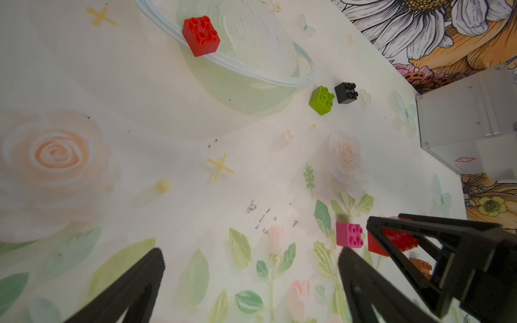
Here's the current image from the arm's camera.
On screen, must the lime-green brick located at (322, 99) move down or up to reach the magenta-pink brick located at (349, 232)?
Down
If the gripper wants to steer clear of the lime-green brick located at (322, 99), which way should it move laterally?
Left
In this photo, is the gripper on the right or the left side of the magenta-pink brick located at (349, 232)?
Left
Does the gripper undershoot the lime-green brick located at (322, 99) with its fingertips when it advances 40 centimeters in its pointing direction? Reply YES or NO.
NO
